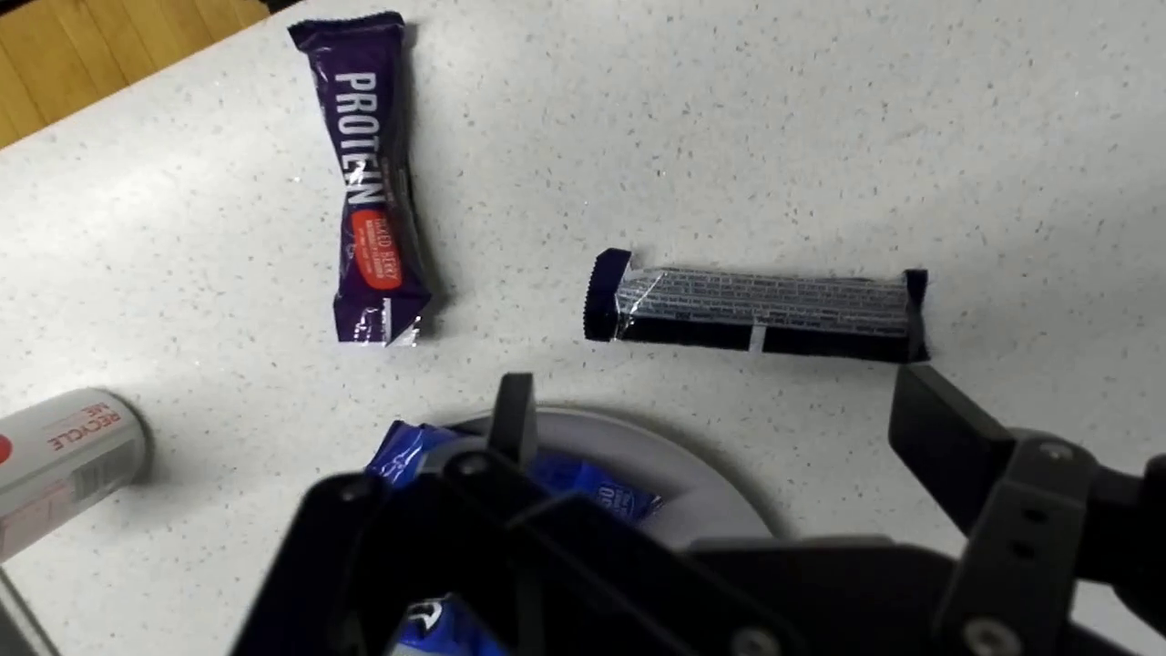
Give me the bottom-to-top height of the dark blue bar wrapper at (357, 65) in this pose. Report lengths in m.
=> Around 0.032 meters
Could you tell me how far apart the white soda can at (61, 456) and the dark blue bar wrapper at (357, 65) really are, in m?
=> Around 0.222 meters
